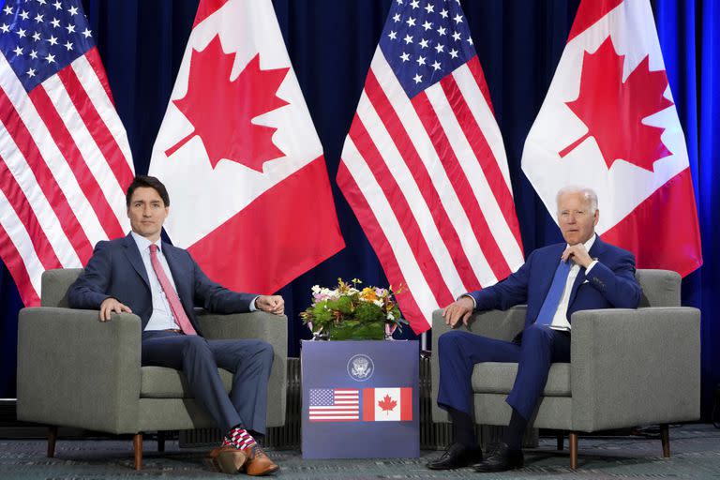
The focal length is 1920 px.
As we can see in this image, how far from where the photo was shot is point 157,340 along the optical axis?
7707mm

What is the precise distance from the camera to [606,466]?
7844 millimetres

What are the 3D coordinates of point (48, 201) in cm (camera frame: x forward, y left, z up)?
(986, 160, 20)

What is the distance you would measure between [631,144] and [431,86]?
114 centimetres

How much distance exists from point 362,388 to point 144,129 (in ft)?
10.6

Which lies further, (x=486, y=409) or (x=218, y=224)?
(x=218, y=224)

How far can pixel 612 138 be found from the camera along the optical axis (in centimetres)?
1044

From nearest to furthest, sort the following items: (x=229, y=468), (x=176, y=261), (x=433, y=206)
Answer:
(x=229, y=468)
(x=176, y=261)
(x=433, y=206)

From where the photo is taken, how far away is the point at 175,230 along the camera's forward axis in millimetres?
10000

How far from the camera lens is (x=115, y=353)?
7.24 metres

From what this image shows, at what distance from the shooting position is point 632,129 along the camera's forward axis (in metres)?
10.5

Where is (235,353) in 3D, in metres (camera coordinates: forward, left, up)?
(7.67, 0.50, -0.46)

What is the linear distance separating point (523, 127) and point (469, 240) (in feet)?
4.55

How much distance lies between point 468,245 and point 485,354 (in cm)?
227

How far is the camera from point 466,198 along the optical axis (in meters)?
10.3

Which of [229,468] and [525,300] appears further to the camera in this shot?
[525,300]

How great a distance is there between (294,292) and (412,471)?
3663mm

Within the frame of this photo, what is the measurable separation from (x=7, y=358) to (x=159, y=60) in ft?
6.18

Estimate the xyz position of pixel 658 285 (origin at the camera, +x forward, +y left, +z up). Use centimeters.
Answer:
(859, -134, -20)

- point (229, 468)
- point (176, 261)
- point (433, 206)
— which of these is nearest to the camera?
point (229, 468)

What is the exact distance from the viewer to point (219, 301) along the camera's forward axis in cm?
843

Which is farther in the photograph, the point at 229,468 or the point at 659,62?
the point at 659,62

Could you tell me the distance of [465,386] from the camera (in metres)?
7.82
